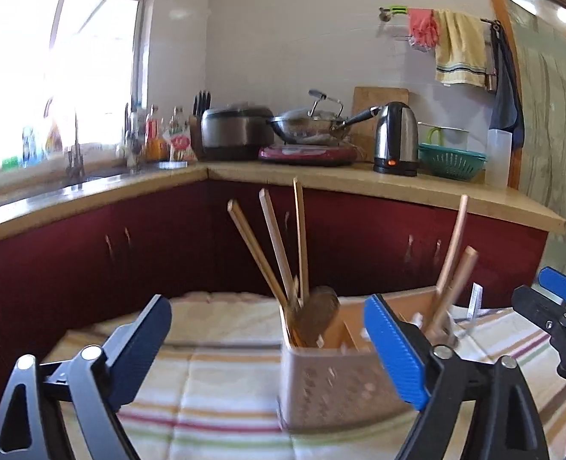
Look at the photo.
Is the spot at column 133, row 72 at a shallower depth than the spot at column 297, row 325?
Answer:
no
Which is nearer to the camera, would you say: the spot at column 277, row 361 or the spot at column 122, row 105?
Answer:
the spot at column 277, row 361
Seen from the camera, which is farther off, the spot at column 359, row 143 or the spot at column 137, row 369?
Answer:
the spot at column 359, row 143
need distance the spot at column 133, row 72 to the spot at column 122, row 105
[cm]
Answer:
22.7 cm
